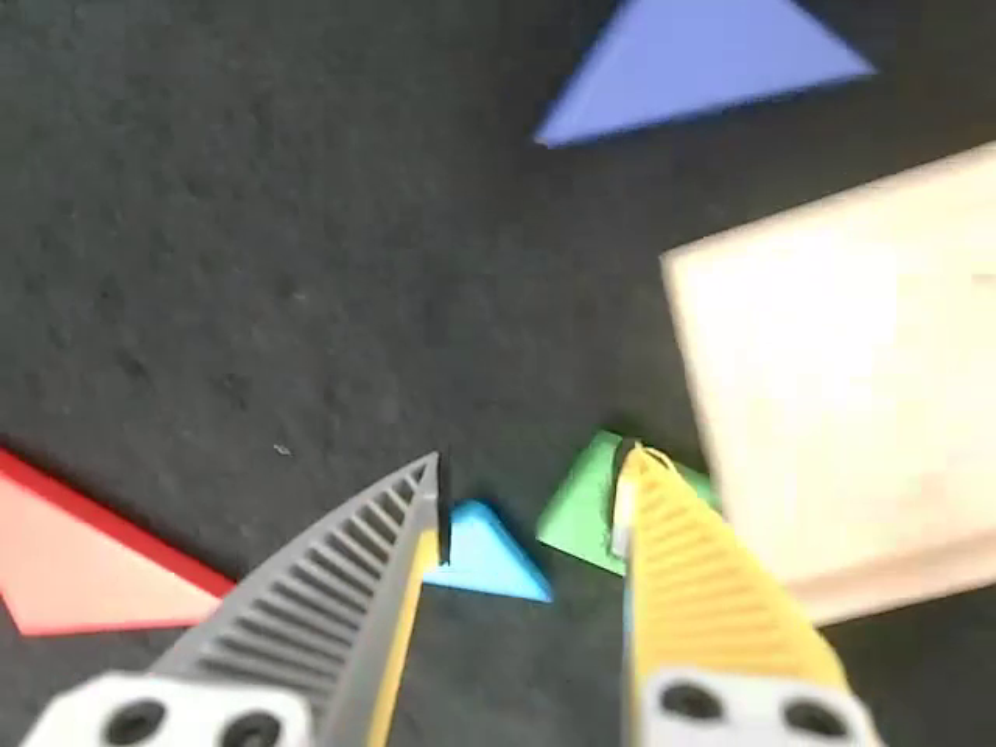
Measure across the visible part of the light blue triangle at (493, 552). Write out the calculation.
Actual size ≈ 2.4 cm
Edge pixels: (487, 594), (500, 509)
Apparent size = √((500 - 487)² + (594 - 509)²) = 86 px
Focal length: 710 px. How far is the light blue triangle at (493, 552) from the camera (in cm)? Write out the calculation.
Distance = focal length × actual size / apparent size = 710 × 2.4 / 86 = 19.8 cm
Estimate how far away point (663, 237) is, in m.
0.157
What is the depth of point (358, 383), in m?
0.171
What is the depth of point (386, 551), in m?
0.103
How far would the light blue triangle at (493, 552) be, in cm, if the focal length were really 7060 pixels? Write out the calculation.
Distance = focal length × actual size / apparent size = 7060 × 2.4 / 86 = 197.0 cm
